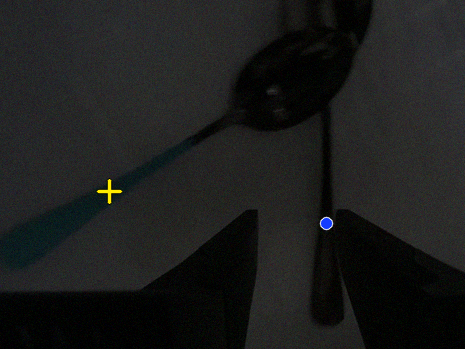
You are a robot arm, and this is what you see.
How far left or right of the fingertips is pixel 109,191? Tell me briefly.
0.087 m to the left, more or less.

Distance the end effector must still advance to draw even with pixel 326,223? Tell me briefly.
Roughly 0.041 m ahead of the tips.

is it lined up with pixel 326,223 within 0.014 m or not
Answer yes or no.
no

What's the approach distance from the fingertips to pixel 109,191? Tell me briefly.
Still 0.037 m.

